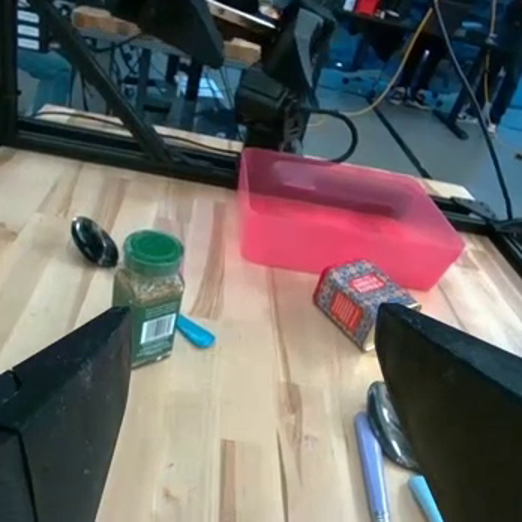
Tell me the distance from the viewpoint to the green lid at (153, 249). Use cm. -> 36
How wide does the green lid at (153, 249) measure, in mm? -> 41
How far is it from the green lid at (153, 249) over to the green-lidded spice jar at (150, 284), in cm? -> 3
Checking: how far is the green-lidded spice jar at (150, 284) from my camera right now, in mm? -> 348
